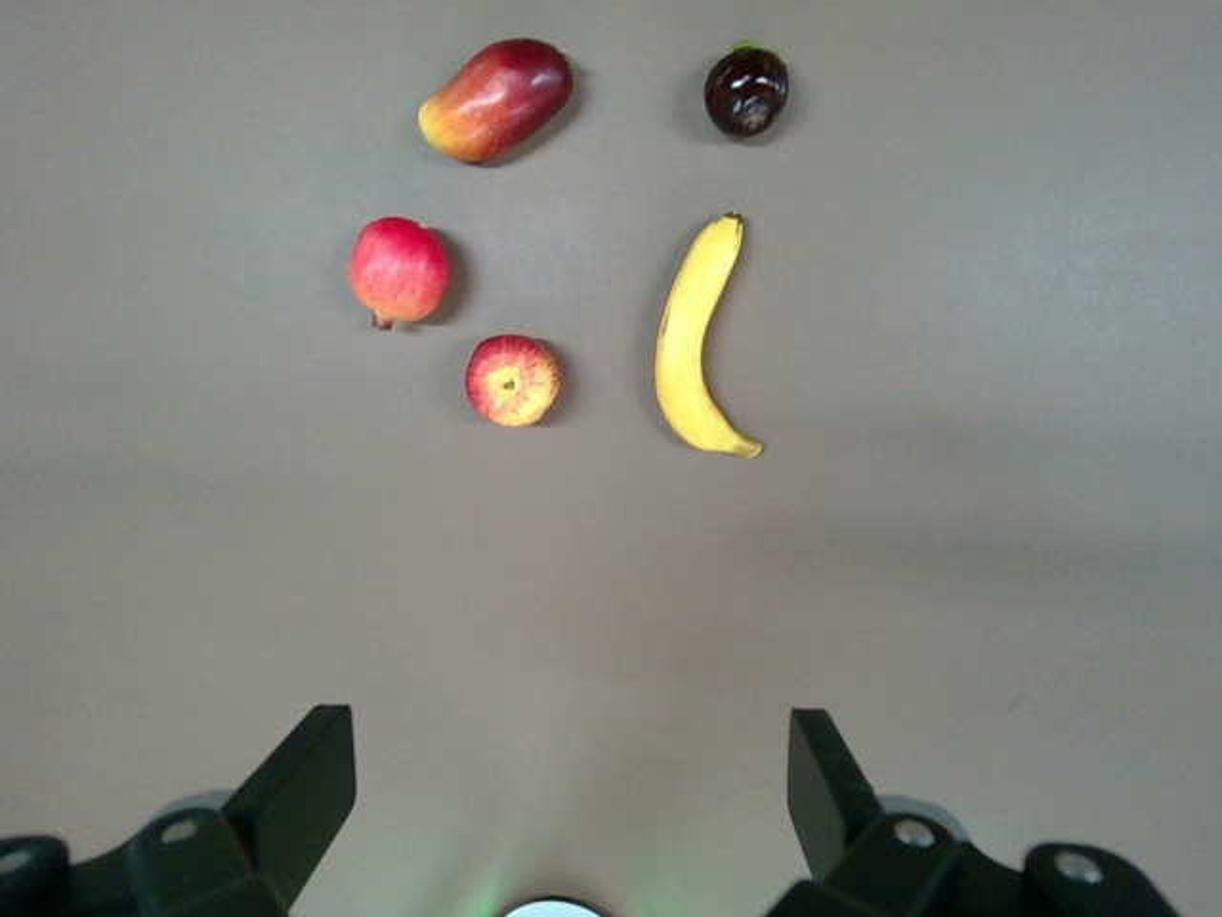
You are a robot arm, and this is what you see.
If the gripper were lined up over the red-yellow apple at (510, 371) but meant to reach the banana, which way should it shift in the image, right or left?

Right.

Suppose the red-yellow apple got nudged directly toward the banana. Would it move to the left or right in the image?

Right.

